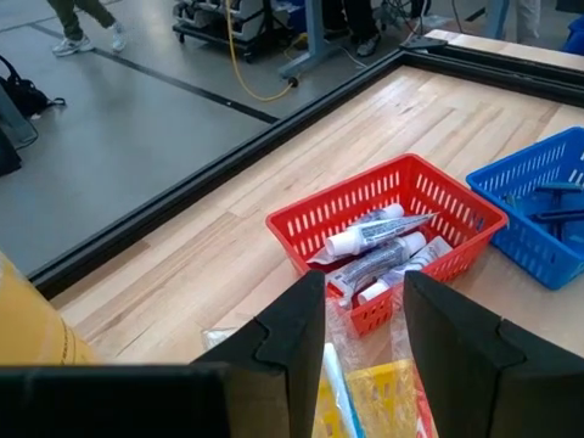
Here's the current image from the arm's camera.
The blue basket seen at (577, 157) lies roughly 363 mm from the fingertips.
I need to move sideways to line up with the red basket seen at (404, 181), and the move is 56 mm to the right.
For alignment with the small white tube seen at (393, 280), the direction of travel is right.
